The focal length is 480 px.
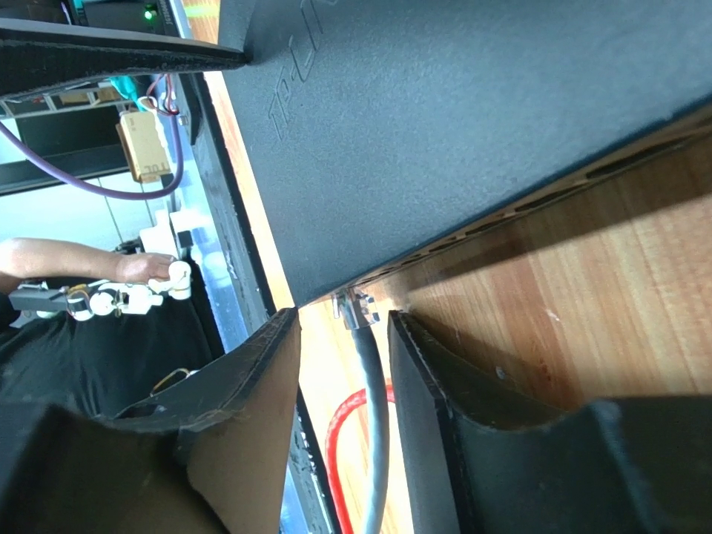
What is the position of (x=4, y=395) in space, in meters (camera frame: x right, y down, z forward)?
(-0.635, 0.232, 0.849)

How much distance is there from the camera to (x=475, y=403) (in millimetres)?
76

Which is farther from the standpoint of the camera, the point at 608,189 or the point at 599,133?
the point at 608,189

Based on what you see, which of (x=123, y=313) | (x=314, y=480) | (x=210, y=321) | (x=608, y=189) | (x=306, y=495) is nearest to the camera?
(x=608, y=189)

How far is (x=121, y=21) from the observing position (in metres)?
0.406

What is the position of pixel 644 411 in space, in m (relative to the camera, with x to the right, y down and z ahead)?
(0.020, 0.010, 0.033)

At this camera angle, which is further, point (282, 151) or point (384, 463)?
point (384, 463)

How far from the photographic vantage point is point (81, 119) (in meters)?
4.353

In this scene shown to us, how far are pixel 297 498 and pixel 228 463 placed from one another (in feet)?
1.522

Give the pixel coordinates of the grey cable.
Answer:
(376, 423)

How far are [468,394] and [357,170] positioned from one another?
1.81 inches

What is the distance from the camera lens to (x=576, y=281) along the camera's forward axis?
8.3cm

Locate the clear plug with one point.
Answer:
(355, 308)

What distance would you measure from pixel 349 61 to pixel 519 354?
68 millimetres

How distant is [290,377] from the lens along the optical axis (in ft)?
0.391

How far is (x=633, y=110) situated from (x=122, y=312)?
100.9 cm

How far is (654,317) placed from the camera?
0.071m

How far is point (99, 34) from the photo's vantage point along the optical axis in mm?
112

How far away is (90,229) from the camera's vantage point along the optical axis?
3.799 metres
